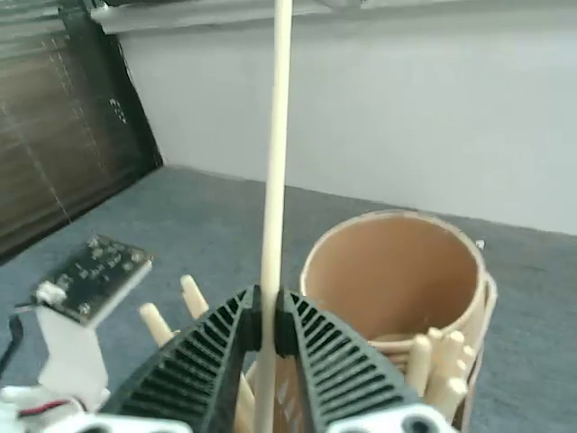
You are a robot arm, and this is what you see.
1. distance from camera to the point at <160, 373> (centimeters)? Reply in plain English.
Looks like 8.6 centimeters.
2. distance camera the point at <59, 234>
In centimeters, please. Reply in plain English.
Roughly 61.4 centimeters from the viewpoint.
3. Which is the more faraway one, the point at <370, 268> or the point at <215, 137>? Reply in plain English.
The point at <215, 137> sits farther back.
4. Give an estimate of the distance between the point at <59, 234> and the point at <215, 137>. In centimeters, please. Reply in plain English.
approx 27.4 centimeters
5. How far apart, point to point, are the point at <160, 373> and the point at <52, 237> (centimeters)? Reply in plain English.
My estimate is 62.1 centimeters.
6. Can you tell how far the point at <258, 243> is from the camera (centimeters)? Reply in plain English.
It's 50.4 centimeters away.
